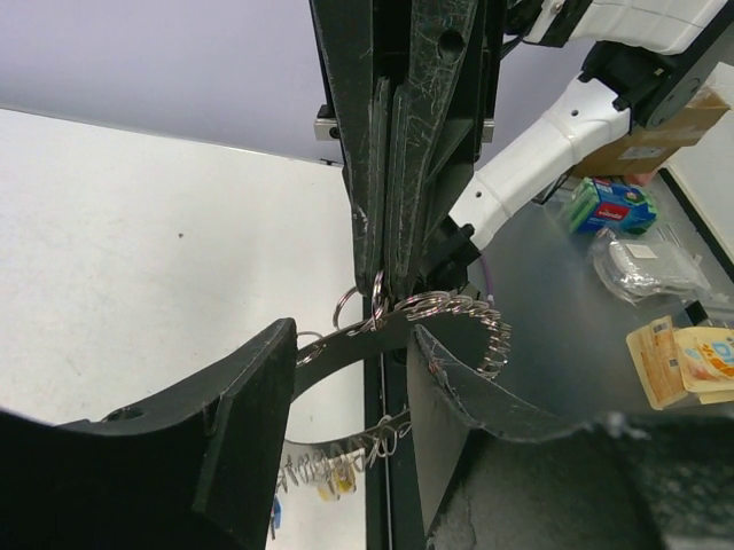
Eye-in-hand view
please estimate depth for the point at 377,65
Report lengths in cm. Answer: 14.7 centimetres
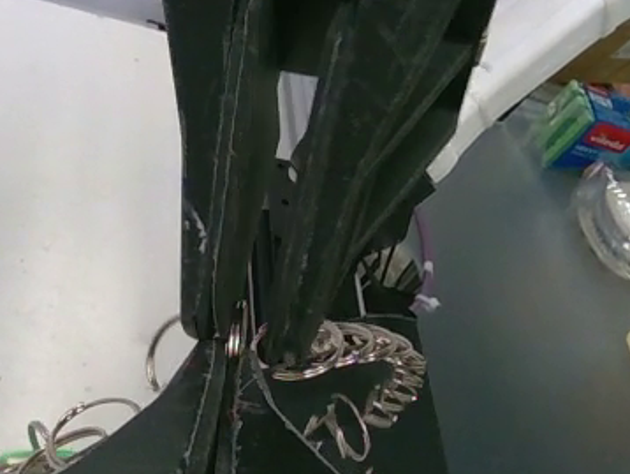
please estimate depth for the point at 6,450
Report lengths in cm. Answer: 37.5 centimetres
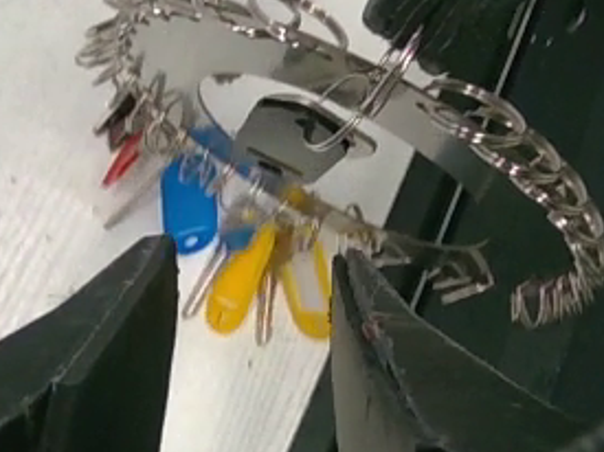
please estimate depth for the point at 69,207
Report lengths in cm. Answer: 33.5 centimetres
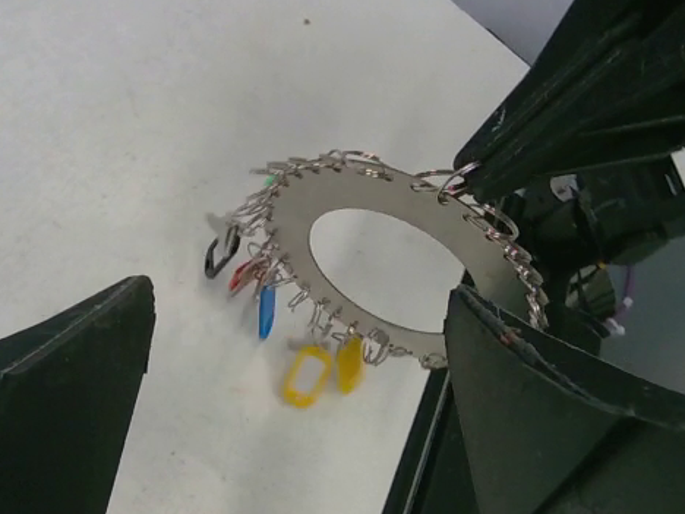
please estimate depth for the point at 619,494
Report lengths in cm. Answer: 6.4 centimetres
